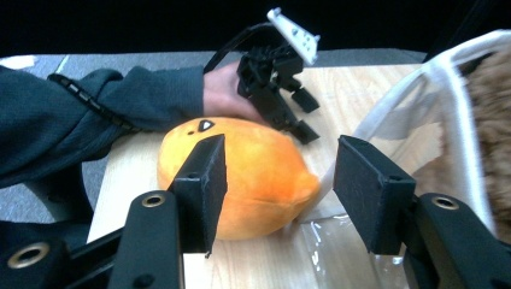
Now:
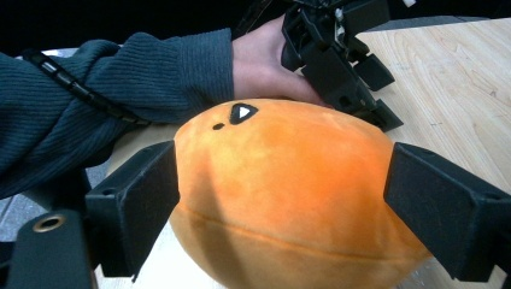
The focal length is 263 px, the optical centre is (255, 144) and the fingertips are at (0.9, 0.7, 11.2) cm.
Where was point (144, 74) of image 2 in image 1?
[140, 95]
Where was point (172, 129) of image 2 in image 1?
[157, 135]
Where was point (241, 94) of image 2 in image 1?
[208, 112]
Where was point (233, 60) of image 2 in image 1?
[203, 89]
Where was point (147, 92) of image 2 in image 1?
[142, 108]
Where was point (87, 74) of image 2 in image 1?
[99, 93]
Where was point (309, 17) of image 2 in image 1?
[253, 66]
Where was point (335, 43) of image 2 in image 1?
[270, 83]
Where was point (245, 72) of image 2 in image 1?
[211, 97]
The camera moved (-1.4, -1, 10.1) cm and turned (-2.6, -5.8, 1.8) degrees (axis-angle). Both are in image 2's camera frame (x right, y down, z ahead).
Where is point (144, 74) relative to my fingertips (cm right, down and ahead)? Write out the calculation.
In image 1: (140, 95)
Lens distortion: small
With the camera's turn undone = (140, 95) rotated by (2.6, 5.8, -1.8) degrees = (168, 88)
Disparity in x = 168 - 144 = 24 px
Pixels from centre = 168 - 255 = -87 px
Depth = (focal length × move right - pixels from centre × move ahead) / disparity = (263 × (-1.4) - (-87) × 10.1) / 24 = (-368.2 - (-878.7)) / 24 = 510.5 / 24 = 21.3 cm
Right of the camera = (x - centre x) × depth / focal length = (144 - 255) × 21.3 / 263 = -9.0 cm
Down from the camera = (y - centre y) × depth / focal length = (74 - 144) × 21.3 / 263 = -5.7 cm
Offset = (right, down, depth) - fingertips = (-9.0, -5.7, 21.3) - (0.9, 0.7, 11.2) = (-9.9, -6.4, 10.1) cm
If I closed now, would that point be between the fingertips? no
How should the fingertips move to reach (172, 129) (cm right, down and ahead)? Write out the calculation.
In image 1: (157, 135)
Lens distortion: small, but the parallax is too slight for a reliable depth
Depth ≈ 26.2 cm
Right of the camera = (x - centre x) × depth / focal length = (172 - 255) × 26.2 / 263 = -8.3 cm
Down from the camera = (y - centre y) × depth / focal length = (129 - 144) × 26.2 / 263 = -1.5 cm
Offset = (right, down, depth) - fingertips = (-8.3, -1.5, 26.2) - (0.9, 0.7, 11.2) = (-9.2, -2.2, 15.0) cm
If I closed now, would that point be between the fingertips? no
